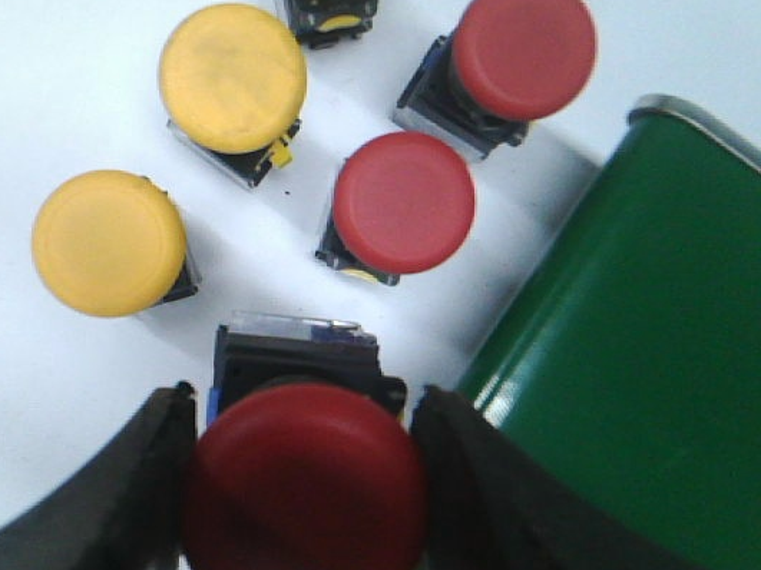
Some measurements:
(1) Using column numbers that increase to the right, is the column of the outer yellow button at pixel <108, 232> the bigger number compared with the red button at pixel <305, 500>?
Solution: no
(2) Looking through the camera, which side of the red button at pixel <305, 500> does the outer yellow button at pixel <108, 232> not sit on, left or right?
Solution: right
